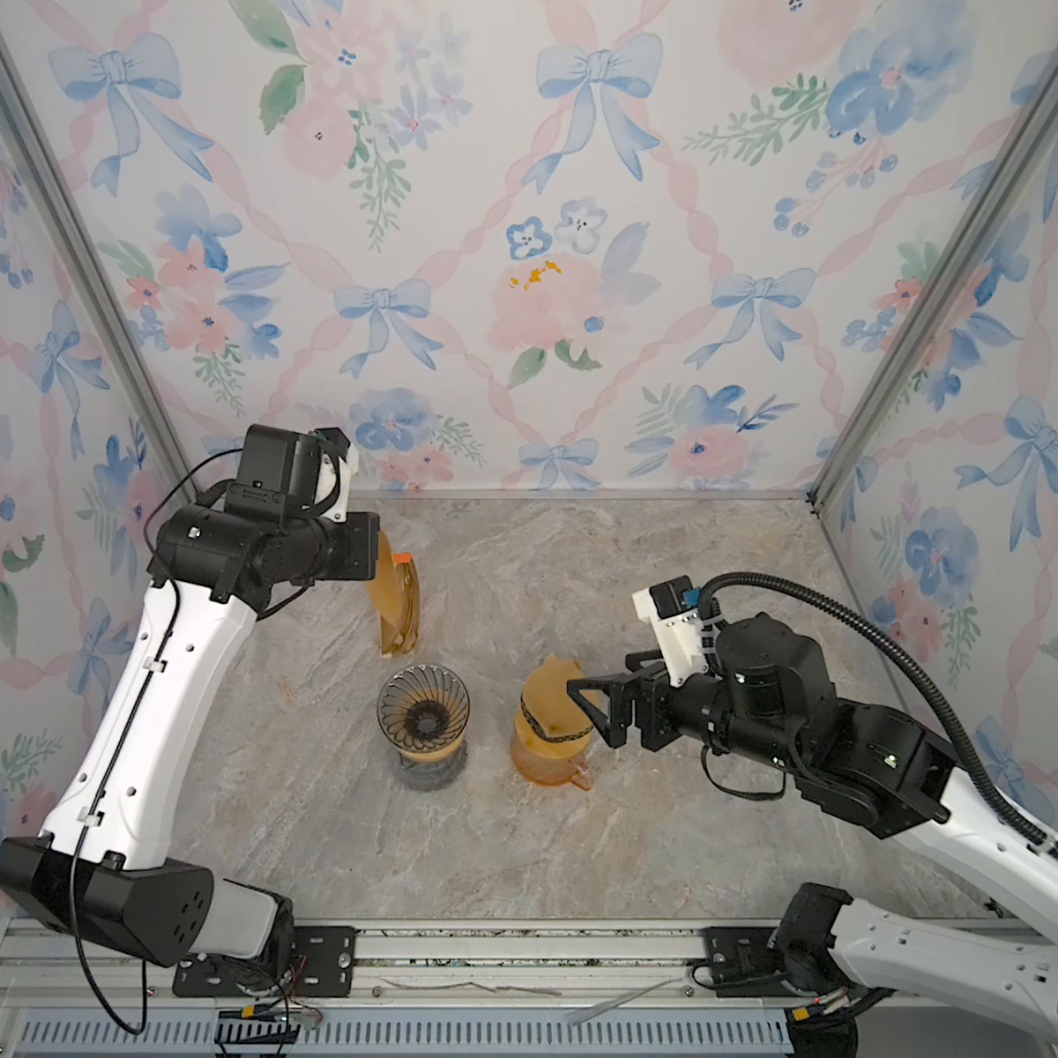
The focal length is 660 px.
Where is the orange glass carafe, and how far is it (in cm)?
(555, 771), 90.6 cm
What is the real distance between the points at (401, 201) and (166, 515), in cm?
69.3
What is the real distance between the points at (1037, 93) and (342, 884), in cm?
125.9
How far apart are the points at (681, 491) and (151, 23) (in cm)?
106.0
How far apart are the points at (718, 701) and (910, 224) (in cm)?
78.9
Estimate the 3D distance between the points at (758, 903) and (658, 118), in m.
0.97
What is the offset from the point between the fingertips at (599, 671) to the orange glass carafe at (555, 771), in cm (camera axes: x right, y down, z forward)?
-1.7, 17.4, 22.6
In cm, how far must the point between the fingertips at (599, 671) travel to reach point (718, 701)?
14.6
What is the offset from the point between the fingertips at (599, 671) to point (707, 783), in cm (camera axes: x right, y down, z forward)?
7.5, 8.2, -10.0
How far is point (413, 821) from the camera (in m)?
0.86
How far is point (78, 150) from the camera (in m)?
0.83
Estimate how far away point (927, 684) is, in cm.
42.9
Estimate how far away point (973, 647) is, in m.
0.91
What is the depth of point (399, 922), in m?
0.79
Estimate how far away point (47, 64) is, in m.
0.76
